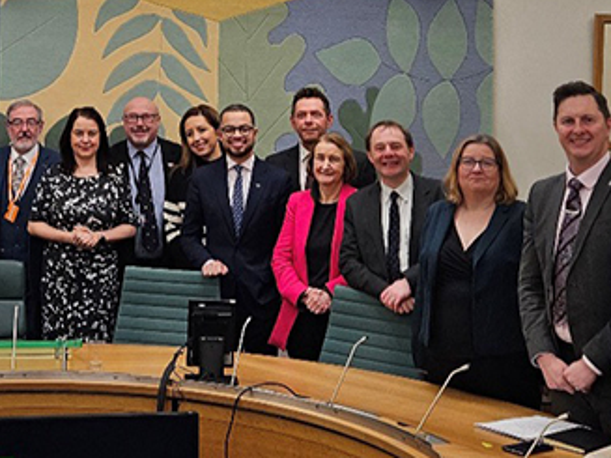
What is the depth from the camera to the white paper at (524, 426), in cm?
271.6
